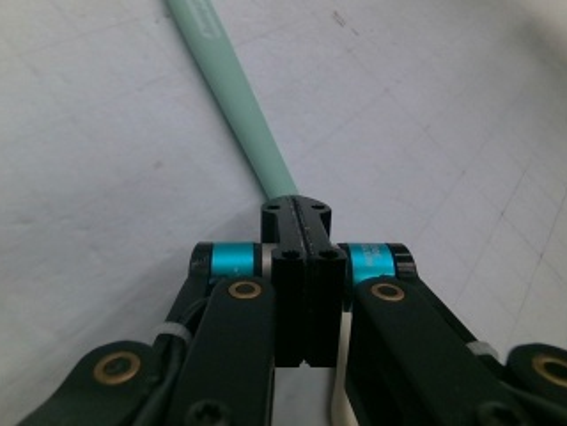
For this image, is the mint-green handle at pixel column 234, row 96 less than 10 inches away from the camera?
yep
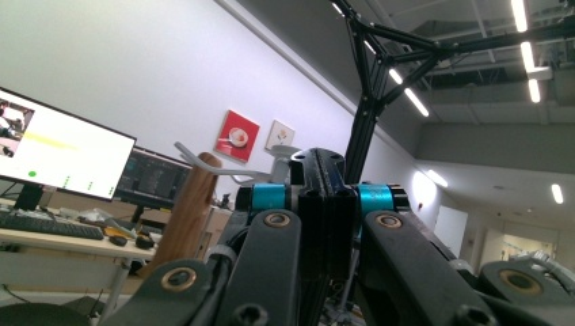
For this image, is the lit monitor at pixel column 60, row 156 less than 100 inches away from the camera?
yep
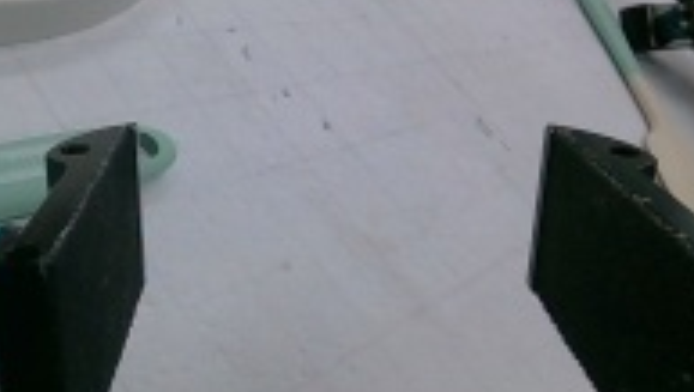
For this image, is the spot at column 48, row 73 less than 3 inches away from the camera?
nope
